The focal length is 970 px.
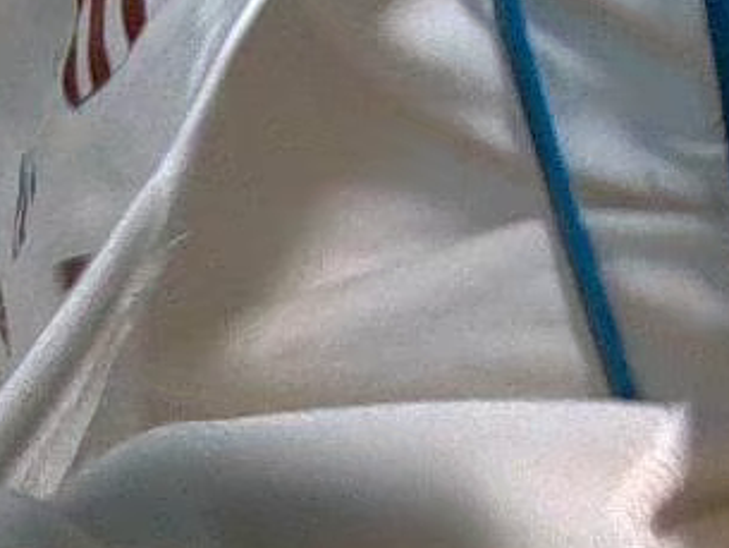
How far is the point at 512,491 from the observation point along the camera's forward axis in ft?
0.311

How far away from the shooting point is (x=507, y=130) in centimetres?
15.4

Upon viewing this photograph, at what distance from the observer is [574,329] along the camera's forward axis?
15.1cm

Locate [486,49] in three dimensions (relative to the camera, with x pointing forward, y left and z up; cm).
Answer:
(15.0, -1.9, 3.4)

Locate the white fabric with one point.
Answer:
[381,527]

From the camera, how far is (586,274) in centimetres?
14.9

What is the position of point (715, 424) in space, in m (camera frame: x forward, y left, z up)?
(0.099, -0.038, -0.016)

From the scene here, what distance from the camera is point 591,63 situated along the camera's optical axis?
14.1 cm

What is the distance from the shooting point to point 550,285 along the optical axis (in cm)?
15.4

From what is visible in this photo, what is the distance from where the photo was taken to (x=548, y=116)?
0.484ft

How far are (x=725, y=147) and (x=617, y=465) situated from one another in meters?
0.055

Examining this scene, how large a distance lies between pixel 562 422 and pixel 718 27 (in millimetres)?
58

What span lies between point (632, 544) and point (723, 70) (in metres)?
0.064

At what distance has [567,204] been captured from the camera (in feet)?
0.490
